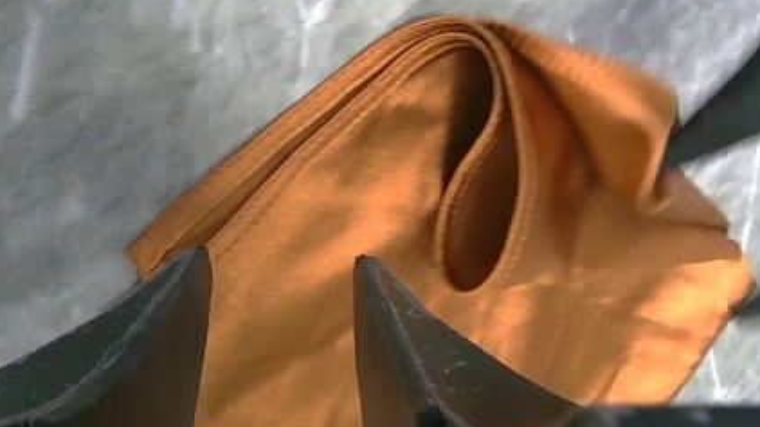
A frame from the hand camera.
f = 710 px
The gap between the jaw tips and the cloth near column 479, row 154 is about 4.3in.
